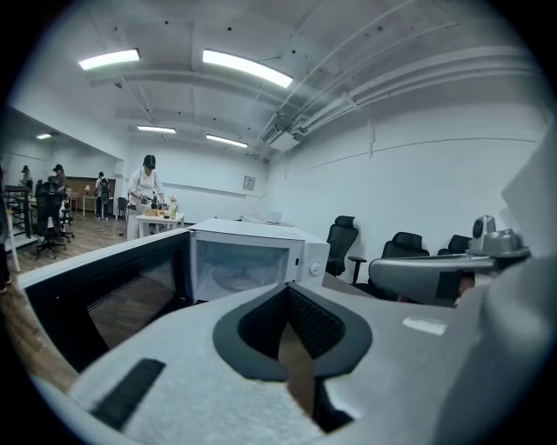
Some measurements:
How far off is pixel (291, 141) from whoever took this picture? Answer in a sentence.
The depth is 9.8 feet.
Is pixel (216, 182) or pixel (318, 193) the nearer one? Answer in a sentence.
Pixel (318, 193) is closest.
Pixel (291, 109) — depth? Tell me briefly.
Roughly 8.0 feet.
How far apart are pixel (291, 109) and pixel (318, 193) in real space, point to point? Tell me briefly.
Looks like 6.8 feet.
